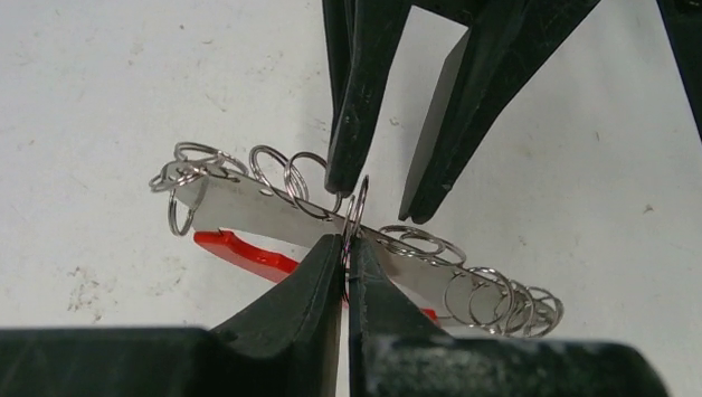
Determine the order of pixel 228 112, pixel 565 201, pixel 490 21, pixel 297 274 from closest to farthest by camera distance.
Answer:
pixel 297 274, pixel 490 21, pixel 565 201, pixel 228 112

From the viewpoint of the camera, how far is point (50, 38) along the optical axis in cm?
37.7

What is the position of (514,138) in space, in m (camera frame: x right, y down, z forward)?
(0.098, -0.036, 0.285)

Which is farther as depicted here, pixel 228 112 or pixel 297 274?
pixel 228 112

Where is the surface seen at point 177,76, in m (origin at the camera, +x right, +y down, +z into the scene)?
(-0.122, -0.086, 0.342)

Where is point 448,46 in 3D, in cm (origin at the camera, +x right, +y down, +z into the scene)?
(6.6, -10.2, 32.1)

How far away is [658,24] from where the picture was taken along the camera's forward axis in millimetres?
309

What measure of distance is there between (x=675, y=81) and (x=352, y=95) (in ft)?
0.848

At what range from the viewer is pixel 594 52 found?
305 millimetres

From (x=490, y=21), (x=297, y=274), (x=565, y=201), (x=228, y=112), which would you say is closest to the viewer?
(x=297, y=274)

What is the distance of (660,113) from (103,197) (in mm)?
343

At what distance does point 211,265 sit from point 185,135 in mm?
94

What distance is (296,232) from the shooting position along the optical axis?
15.2cm

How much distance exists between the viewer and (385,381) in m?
0.032

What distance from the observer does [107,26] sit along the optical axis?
0.375 m

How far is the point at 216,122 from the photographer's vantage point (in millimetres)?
320

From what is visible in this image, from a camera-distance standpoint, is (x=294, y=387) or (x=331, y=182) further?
(x=331, y=182)

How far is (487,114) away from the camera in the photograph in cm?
13.0

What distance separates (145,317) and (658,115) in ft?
1.036

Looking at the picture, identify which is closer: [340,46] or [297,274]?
[297,274]

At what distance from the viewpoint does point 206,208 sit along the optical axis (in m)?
0.149

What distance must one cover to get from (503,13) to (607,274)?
0.173 metres

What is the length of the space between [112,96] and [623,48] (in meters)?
0.346
